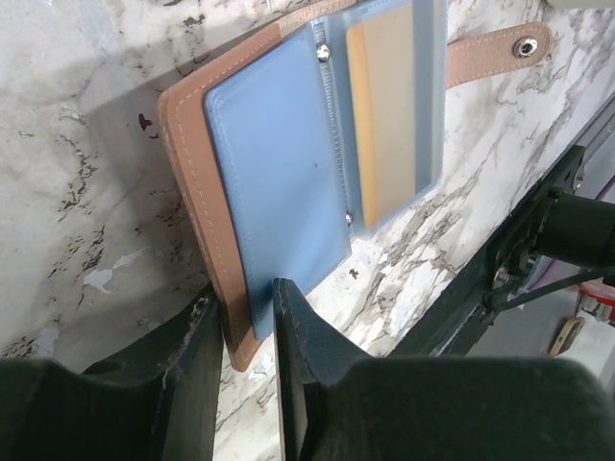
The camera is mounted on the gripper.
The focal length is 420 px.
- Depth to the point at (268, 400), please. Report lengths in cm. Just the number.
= 19.8
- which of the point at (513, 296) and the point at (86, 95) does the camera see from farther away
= point at (513, 296)
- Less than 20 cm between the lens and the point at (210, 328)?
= yes
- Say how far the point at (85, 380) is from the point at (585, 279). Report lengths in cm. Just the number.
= 45.1
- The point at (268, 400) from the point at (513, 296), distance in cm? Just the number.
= 36.2
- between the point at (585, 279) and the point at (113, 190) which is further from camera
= point at (585, 279)
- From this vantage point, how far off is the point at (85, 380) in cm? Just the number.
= 3.9
